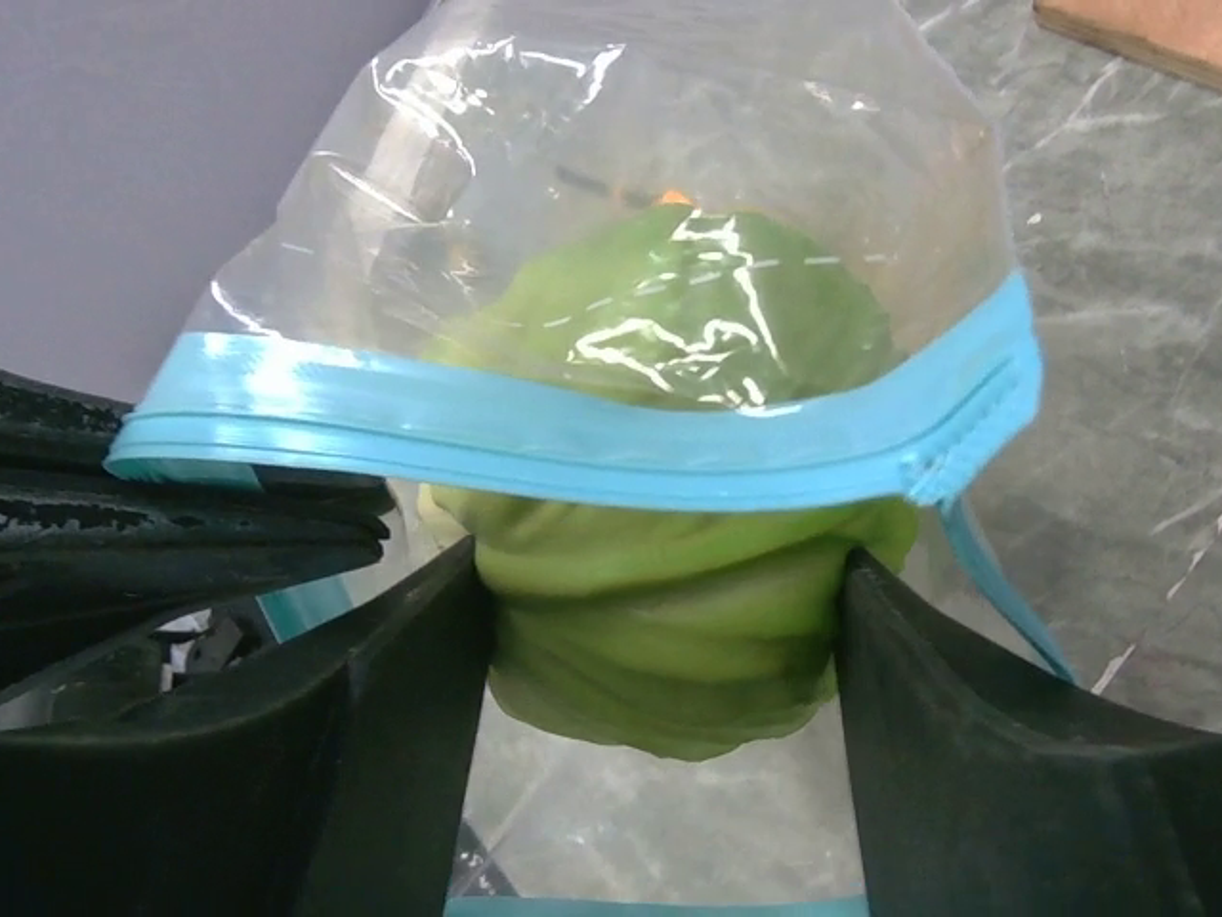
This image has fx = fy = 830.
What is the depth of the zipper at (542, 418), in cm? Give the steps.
Physical size ~ 10.9 cm
Edges: (110, 452), (1043, 380)
Apparent size = sqrt((1043 - 110)**2 + (452 - 380)**2) = 936 px
Distance = focal length * physical size / apparent size = 830 * 10.9 / 936 = 9.7 cm
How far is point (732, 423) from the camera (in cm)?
10.1
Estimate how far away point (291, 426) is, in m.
0.087
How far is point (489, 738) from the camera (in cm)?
35.4
